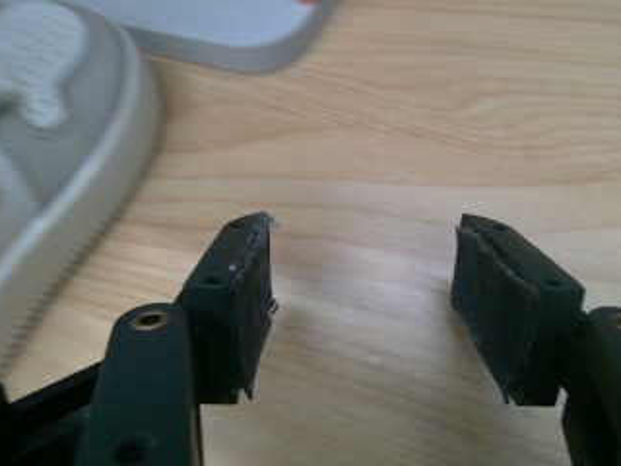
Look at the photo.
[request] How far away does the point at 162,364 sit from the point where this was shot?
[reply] around 5.7 cm
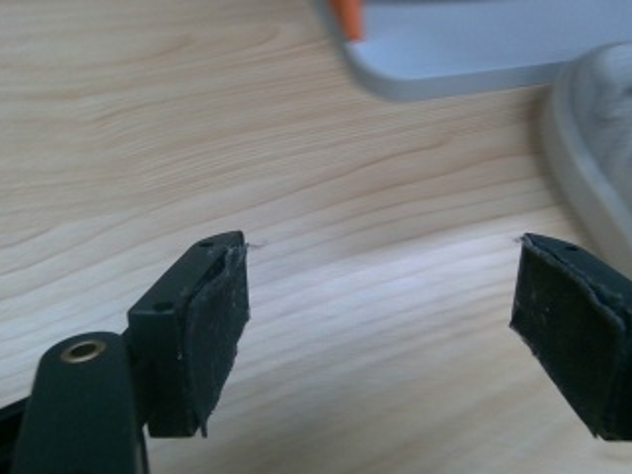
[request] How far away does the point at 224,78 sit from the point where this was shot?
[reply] around 19.7 cm
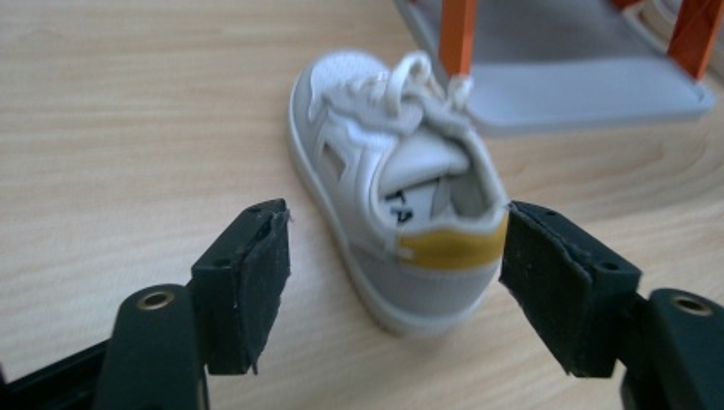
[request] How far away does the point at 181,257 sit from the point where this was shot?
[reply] around 16.8 cm
